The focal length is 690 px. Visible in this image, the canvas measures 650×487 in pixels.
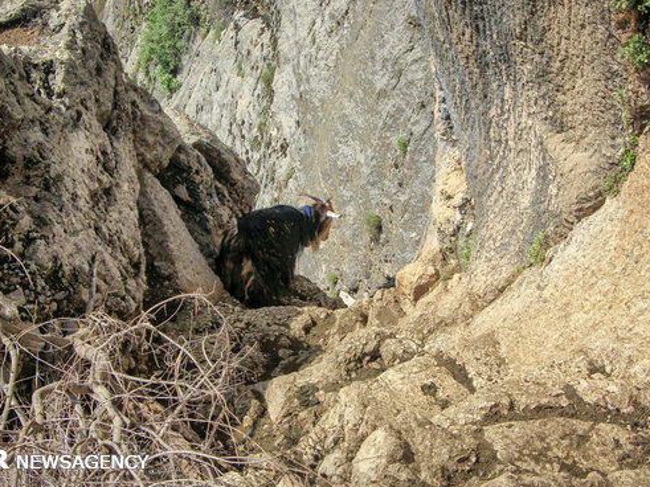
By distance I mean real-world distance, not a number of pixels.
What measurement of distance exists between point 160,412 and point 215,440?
40 cm

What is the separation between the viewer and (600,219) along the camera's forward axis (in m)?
3.91

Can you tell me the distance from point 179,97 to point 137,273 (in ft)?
47.8

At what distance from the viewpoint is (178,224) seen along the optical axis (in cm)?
630

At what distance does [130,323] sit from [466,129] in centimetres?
280

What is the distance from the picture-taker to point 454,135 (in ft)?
18.8

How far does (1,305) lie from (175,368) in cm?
101

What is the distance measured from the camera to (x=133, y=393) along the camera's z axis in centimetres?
368

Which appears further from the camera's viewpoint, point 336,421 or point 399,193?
point 399,193

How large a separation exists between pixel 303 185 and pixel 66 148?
8.70 m

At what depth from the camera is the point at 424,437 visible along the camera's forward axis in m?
3.41

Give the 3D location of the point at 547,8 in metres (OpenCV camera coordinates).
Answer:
(1.33, -1.40, 4.15)

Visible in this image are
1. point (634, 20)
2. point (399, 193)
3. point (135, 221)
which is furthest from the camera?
point (399, 193)

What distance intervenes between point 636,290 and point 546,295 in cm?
62

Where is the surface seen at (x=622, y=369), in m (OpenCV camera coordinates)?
(1.46, 0.62, 3.39)

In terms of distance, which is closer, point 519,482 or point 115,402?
point 519,482

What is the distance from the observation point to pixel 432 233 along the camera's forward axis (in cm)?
582

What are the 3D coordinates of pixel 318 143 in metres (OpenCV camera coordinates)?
(-0.13, -1.89, 13.04)

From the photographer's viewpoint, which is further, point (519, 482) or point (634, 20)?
point (634, 20)

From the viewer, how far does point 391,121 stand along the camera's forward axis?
11.0 meters

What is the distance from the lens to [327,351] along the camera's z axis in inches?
199

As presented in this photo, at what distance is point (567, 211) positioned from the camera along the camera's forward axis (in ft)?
13.7

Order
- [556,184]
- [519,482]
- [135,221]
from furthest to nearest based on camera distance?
[135,221], [556,184], [519,482]
